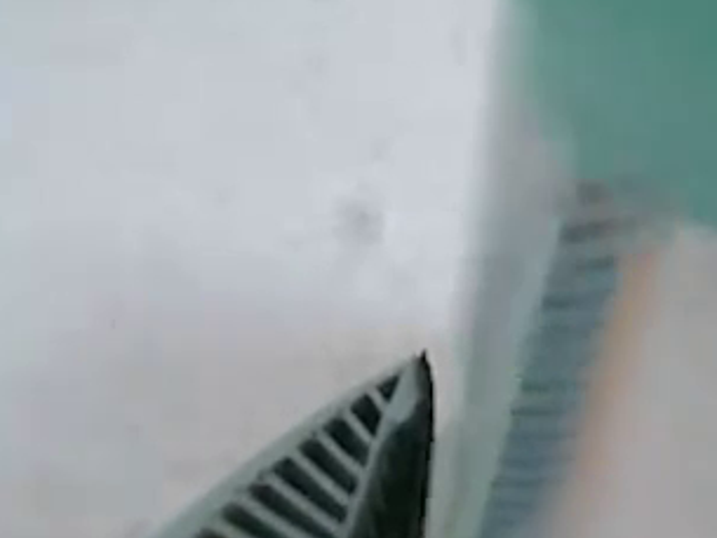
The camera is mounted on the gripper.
Would you say the point at 210,386 or the point at 50,104 is farther from the camera?
Answer:
point at 50,104
Please report the distance between the lens and the point at 135,66. I need it in centimetres. Just the number.
Answer:
36.2
For the point at 349,442 and the point at 31,217, whose distance to the camera is larger?
Answer:
point at 31,217
The point at 391,116 is how far from the camera (centimetres)? Just the number.
Answer:
33.4
How far off is the point at 38,125 from whoever took this picture (centimetres)? Just the number.
Answer:
34.9
